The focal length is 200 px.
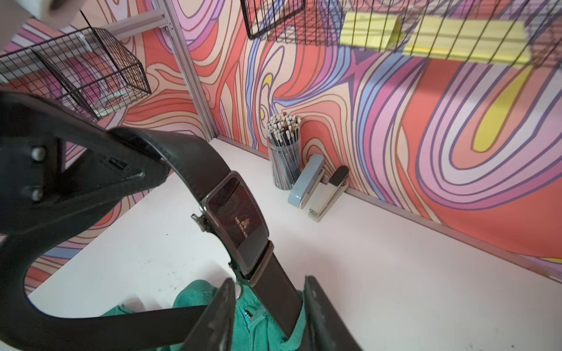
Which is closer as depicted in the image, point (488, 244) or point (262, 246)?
point (262, 246)

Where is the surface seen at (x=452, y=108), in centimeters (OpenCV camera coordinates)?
(30.9, -10.7, 33.4)

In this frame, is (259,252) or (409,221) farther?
(409,221)

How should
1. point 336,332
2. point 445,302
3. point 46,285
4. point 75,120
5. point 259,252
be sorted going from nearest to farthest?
point 336,332
point 75,120
point 259,252
point 445,302
point 46,285

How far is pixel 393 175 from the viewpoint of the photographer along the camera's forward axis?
1.549ft

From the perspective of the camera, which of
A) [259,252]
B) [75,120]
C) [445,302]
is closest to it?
[75,120]

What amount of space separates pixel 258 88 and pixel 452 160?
0.468 metres

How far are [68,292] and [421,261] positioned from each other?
78.9 cm

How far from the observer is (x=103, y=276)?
0.471 meters

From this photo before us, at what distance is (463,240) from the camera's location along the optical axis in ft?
1.396

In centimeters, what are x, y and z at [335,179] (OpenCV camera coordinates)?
(16.3, 1.0, 50.6)

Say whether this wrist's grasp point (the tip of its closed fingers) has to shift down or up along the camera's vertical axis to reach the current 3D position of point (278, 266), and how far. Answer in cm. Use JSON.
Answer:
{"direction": "down", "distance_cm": 3.3}

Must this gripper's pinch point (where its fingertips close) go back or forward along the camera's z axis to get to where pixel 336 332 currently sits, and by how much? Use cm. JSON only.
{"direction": "back", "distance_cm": 3.8}

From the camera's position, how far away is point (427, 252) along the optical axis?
412 mm

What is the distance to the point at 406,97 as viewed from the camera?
366mm

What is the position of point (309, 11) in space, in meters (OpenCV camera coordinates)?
(0.073, -0.288, 0.371)

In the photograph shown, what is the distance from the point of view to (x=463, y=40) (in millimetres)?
157

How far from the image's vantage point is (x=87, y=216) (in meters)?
0.137

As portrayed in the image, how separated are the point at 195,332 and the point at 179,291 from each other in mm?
443

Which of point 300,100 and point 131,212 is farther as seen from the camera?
point 131,212

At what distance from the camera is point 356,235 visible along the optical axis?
45.7 centimetres

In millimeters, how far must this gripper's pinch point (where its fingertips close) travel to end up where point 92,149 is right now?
128

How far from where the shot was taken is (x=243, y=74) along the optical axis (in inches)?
21.73

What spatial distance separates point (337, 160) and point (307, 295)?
50.0 cm

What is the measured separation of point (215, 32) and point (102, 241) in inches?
24.02

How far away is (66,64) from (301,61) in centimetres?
51.2

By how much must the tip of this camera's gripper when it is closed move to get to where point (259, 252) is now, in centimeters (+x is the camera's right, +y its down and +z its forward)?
(-1.1, 1.0, 7.1)
